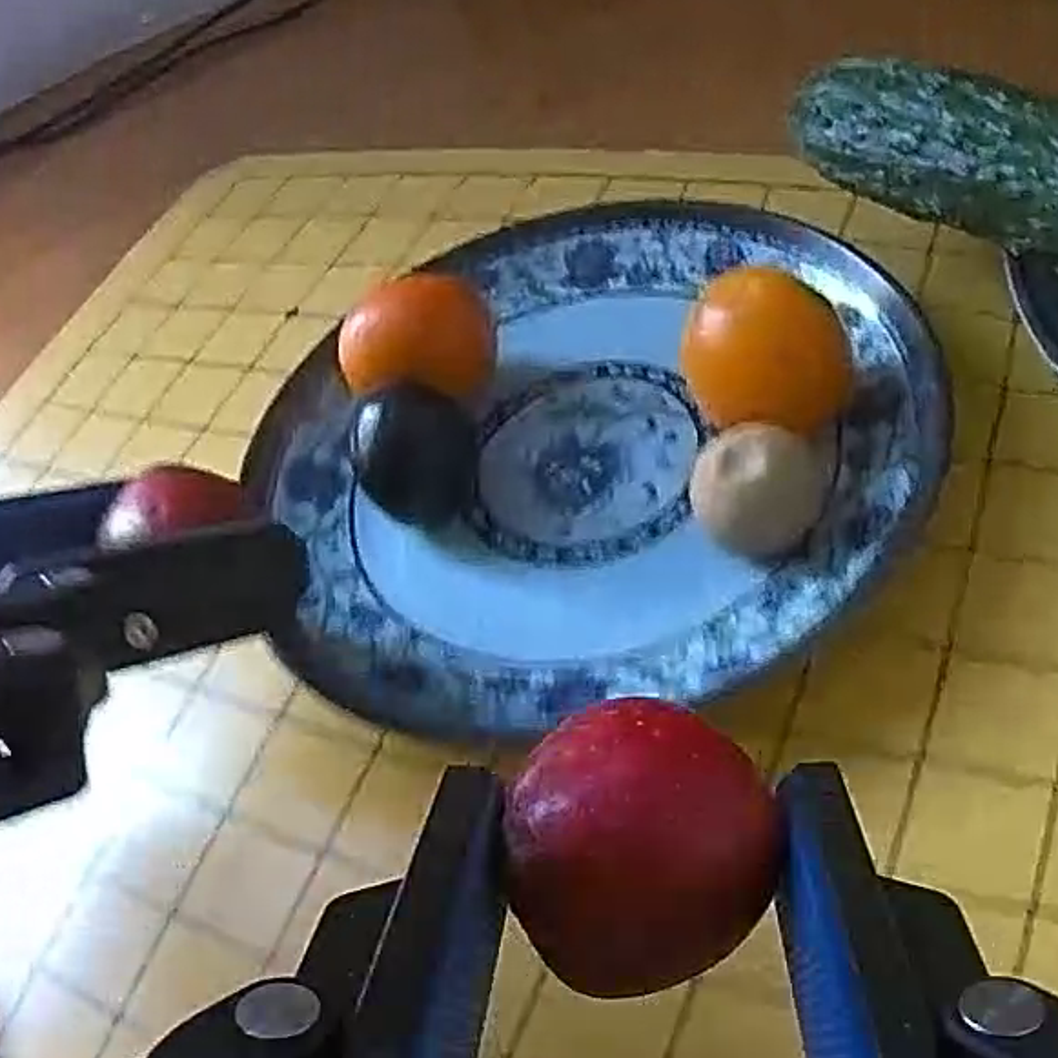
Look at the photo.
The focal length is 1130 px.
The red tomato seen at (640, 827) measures 0.028 meters across.
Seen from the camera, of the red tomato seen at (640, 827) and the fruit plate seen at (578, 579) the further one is the fruit plate.
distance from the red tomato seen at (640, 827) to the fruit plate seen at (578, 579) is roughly 0.110 meters
